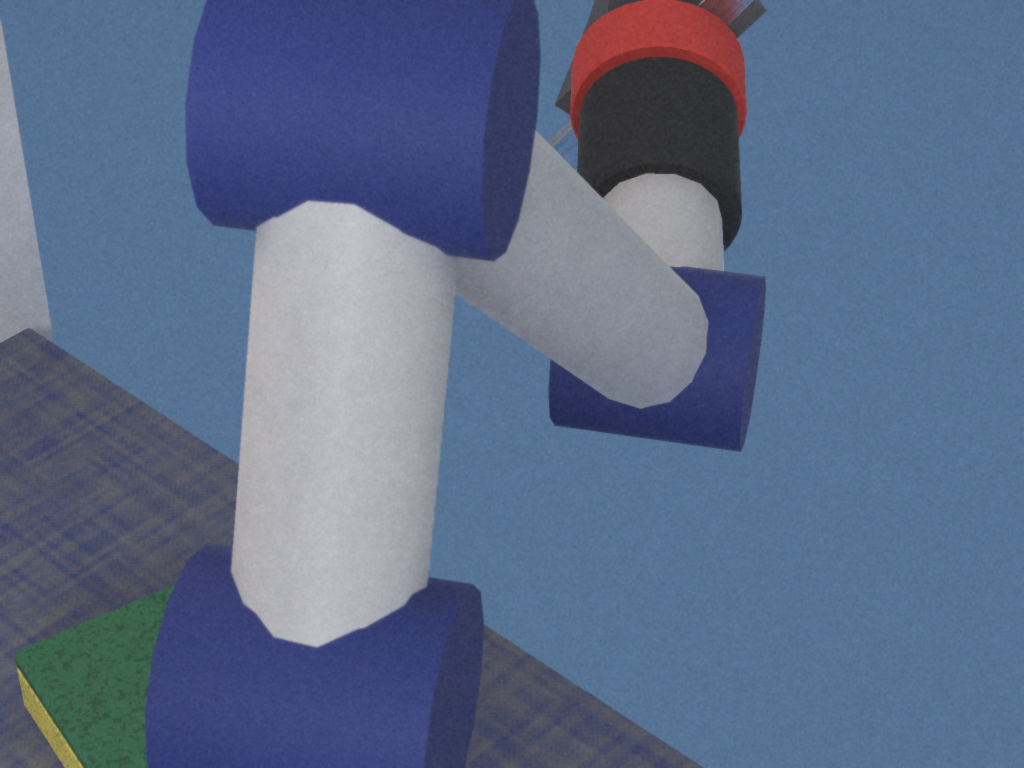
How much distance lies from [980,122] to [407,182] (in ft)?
8.048

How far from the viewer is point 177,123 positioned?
2811 mm

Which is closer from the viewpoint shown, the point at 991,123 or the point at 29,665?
the point at 29,665

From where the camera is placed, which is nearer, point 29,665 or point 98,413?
point 29,665

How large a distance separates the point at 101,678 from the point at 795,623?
4.583 feet

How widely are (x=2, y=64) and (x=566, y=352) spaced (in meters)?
0.344

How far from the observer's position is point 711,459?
2264mm

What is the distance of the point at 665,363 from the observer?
69.9cm

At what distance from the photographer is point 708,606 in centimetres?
208.7

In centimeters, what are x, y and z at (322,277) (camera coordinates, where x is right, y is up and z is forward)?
(-4.3, 2.4, 48.2)

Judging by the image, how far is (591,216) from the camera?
59.1 cm

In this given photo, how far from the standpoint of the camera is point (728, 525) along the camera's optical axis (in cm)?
218.1

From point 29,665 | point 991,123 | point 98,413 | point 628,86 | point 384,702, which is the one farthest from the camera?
point 991,123

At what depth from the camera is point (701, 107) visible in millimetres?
815

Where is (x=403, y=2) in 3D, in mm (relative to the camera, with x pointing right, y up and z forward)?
(-24, 85, 473)

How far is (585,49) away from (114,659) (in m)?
0.307

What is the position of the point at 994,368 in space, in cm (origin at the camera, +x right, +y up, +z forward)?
(54.5, 1.8, 239.1)

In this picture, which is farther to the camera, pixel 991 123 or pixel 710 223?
pixel 991 123

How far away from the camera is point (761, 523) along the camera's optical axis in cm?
218.4

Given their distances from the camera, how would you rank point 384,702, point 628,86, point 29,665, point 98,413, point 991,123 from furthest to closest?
point 991,123, point 98,413, point 628,86, point 29,665, point 384,702

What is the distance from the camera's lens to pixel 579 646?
2.043 m

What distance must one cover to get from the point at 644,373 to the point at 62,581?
0.866 feet

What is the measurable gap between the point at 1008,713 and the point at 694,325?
1.364m
